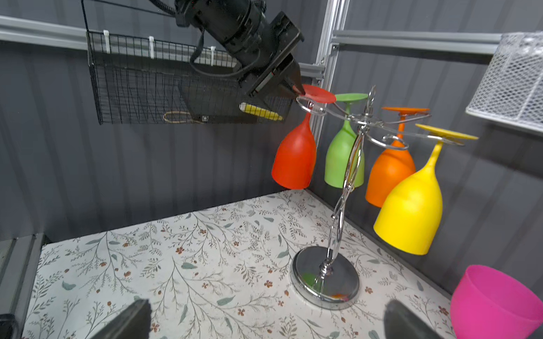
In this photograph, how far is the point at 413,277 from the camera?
54.2cm

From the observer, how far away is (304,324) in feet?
1.34

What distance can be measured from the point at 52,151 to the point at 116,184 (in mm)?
132

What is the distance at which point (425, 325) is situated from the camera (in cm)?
7.6

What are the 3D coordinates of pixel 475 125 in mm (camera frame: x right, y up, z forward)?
(403, 82, 476)

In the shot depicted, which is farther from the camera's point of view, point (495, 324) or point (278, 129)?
point (278, 129)

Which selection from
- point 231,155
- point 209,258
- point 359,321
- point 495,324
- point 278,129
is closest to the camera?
point 495,324

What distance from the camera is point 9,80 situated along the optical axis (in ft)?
1.30

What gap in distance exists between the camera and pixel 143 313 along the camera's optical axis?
83 mm

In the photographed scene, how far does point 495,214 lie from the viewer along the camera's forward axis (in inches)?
18.28

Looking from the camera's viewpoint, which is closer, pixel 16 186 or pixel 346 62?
pixel 16 186

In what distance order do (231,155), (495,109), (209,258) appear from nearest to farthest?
(495,109) → (209,258) → (231,155)

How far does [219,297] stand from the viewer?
16.88 inches

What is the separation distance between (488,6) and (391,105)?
0.747ft

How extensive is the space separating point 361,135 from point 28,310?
23.08 inches

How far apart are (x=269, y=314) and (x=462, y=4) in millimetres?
665

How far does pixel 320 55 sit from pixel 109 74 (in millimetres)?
556

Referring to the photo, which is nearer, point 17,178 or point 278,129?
point 17,178

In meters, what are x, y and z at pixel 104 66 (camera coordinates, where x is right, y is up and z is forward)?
(-0.316, 0.182, 0.448)

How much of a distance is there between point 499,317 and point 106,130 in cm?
71.3

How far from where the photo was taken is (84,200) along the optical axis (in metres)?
0.53

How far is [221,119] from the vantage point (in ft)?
1.53

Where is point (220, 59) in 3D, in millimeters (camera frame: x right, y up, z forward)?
(-117, 235, 547)
